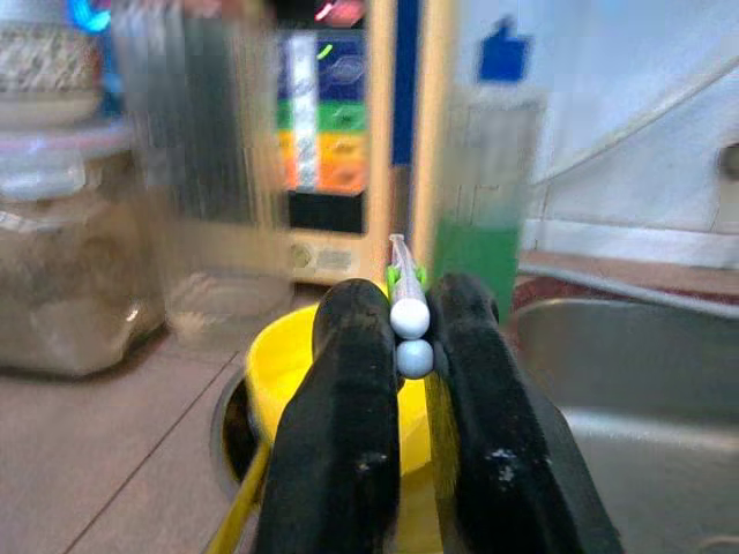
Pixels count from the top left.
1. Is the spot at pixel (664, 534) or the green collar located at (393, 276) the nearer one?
The green collar located at (393, 276).
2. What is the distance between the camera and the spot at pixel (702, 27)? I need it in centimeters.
39.2 centimeters.
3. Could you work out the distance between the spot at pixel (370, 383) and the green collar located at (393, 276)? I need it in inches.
2.0 inches.
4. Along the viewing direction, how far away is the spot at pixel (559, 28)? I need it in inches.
16.2 inches.
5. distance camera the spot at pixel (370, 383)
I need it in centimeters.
6.7 centimeters.
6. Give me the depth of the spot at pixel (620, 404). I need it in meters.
0.455 meters.
